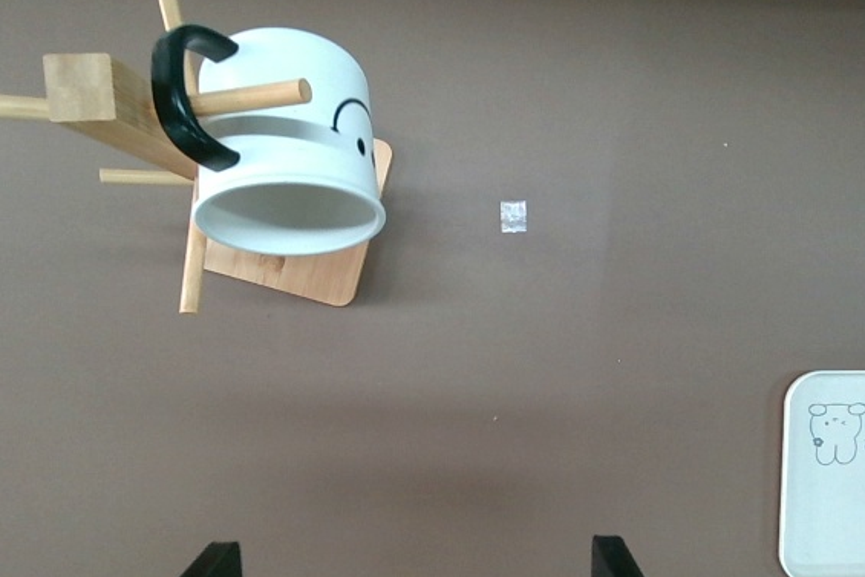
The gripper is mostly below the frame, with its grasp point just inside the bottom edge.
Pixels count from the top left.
Prompt: Advance the TCP 3.3 centimetres along its approach direction: would it remain short of the wooden stand near 101,91?
Response: yes

Prompt: How deep is the small white scrap near 515,218 relative to the fingertips, in the gripper's pointing direction? (in centimetres) Digits only.
Response: 41.9

Prompt: Left or right: where is the wooden stand near 101,91 relative to the jaws?
Response: left

Prompt: What is the two-direction offset between the gripper axis and the small white scrap near 515,218? (in centimetres) Digits only. Positive means right and down.
Response: (6.4, -13.2)

Prompt: Vertically, in the gripper's view, how far is the wooden stand near 101,91 from the jaws' center line? (in centimetres) Digits only. Use signs: + is down.
Response: -14.8

